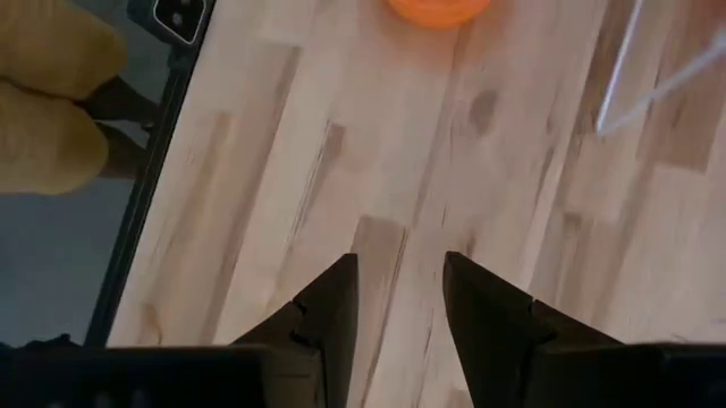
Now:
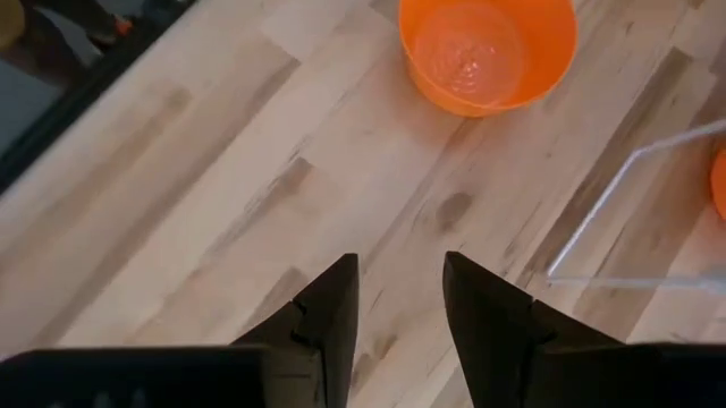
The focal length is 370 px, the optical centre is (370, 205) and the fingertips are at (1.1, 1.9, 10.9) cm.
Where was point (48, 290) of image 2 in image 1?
[193, 300]
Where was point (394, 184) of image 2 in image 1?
[420, 111]
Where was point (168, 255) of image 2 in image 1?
[264, 243]
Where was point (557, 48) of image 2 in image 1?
out of view
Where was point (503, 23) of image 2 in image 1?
out of view
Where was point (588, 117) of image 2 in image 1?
out of view
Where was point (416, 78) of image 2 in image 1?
[404, 9]
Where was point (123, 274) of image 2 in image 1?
[236, 270]
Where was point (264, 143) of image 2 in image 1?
[300, 125]
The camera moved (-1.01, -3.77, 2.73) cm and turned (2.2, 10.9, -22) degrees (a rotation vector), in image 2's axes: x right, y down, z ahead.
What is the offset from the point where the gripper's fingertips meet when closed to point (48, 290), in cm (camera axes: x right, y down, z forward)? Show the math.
In image 1: (193, 300)
Lens distortion: small
With the camera's turn undone = (193, 300) rotated by (-2.2, -10.9, 22) degrees = (66, 230)
Parallax in y = 230 - 290 = -60 px
Pixels from centre = 230 - 205 = 25 px
Depth = (focal length × move down - pixels from centre × move ahead) / parallax = (370 × (-3.77) - 25 × 2.73) / (-60) = (-1394.9 - 68.25) / (-60) = -1463.15 / (-60) = 24.4 cm
Right of the camera ≈ -21.6 cm
Down from the camera ≈ 5.7 cm
Offset = (right, down, depth) - fingertips = (-21.6, 5.7, 24.4) - (1.1, 1.9, 10.9) = (-22.7, 3.8, 13.5) cm
Is that point where the fingertips would close? no
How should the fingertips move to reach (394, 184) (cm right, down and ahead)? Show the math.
In image 1: (420, 111)
Lens distortion: small
With the camera's turn undone = (420, 111) rotated by (-2.2, -10.9, 22) degrees = (379, 139)
Parallax in y = 139 - 184 = -45 px
Pixels from centre = 139 - 205 = -66 px
Depth = (focal length × move down - pixels from centre × move ahead) / parallax = (370 × (-3.77) - (-66) × 2.73) / (-45) = (-1394.9 - (-180.18)) / (-45) = -1214.72 / (-45) = 27.0 cm
Right of the camera = (x - centre x) × depth / focal length = (394 - 370) × 27.0 / 370 = 1.8 cm
Down from the camera = (y - centre y) × depth / focal length = (184 - 205) × 27.0 / 370 = -1.5 cm
Offset = (right, down, depth) - fingertips = (1.8, -1.5, 27.0) - (1.1, 1.9, 10.9) = (0.7, -3.4, 16.1) cm
Is that point where the fingertips would close? no
